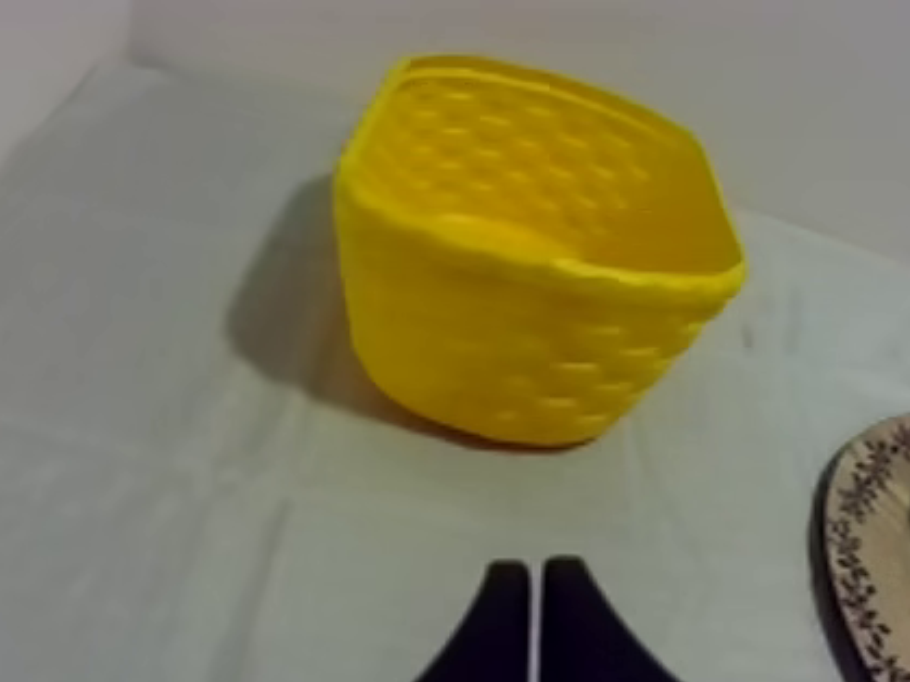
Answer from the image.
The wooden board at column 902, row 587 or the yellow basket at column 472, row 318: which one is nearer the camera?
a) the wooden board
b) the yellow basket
b) the yellow basket

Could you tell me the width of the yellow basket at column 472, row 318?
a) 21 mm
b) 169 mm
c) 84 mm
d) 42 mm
b) 169 mm

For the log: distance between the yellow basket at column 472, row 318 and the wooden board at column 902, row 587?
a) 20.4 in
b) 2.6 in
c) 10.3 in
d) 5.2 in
c) 10.3 in

